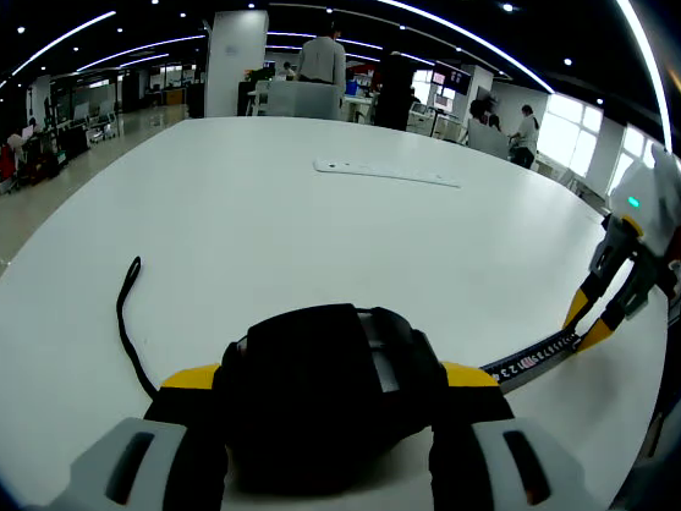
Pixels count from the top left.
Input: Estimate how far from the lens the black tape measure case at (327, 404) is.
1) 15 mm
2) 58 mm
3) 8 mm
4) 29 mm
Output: 2
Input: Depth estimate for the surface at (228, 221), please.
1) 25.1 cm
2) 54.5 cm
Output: 1
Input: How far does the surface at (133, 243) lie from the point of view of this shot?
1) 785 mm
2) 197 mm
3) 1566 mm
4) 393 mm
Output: 2
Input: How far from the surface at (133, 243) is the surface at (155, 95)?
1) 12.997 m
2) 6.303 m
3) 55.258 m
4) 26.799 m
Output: 2
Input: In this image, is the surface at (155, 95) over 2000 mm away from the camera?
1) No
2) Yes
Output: 2
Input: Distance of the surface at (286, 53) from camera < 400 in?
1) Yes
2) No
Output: 1
